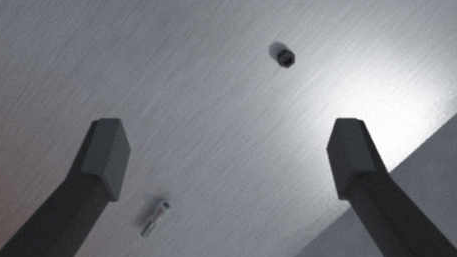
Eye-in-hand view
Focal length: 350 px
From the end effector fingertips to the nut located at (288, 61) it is 3.9 inches.
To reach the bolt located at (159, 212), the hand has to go left.
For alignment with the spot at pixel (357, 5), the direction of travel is right.
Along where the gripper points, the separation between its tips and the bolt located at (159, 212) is 1.4 inches.
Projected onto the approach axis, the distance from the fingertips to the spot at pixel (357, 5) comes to 4.0 inches.
